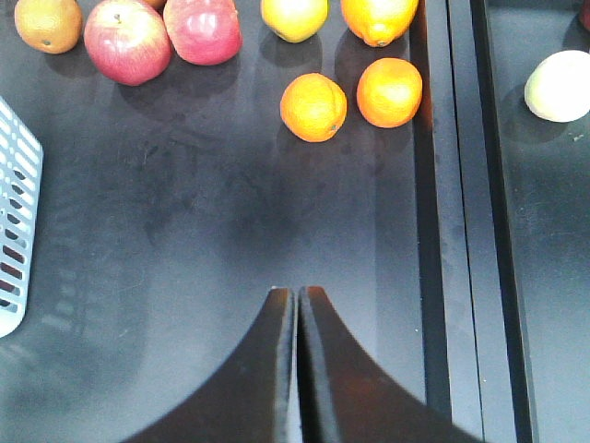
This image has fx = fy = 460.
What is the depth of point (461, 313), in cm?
41.2
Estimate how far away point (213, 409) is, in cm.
6.6
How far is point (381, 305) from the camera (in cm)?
47.5
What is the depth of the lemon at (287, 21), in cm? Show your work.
Real size ≈ 7.4 cm
Endpoints: (264, 21), (324, 21)
Size in the image = 324 - 264 = 60 px
Distance = focal length * real size / size in the image = 460 * 7.4 / 60 = 56.7 cm
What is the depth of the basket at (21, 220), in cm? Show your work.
Real size ≈ 20.1 cm
Endpoints: (21, 122), (21, 320)
Size in the image = 320 - 122 = 198 px
Distance = focal length * real size / size in the image = 460 * 20.1 / 198 = 46.7 cm
